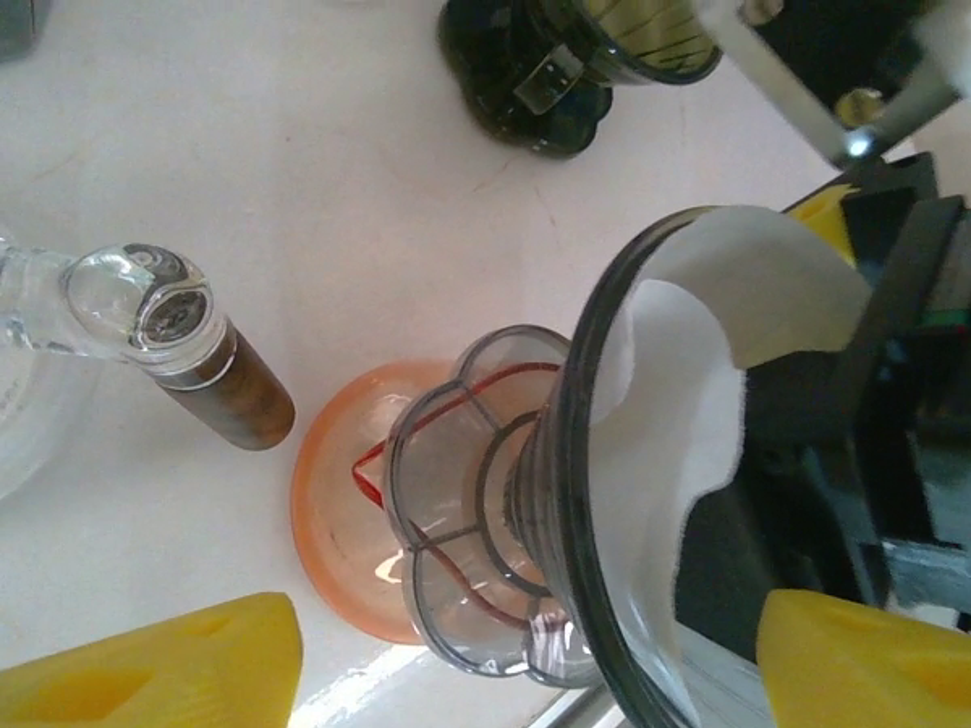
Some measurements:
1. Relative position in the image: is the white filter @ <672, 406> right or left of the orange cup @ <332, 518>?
Right
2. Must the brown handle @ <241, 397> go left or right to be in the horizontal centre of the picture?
Right
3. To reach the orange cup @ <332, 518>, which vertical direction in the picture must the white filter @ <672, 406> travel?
Down
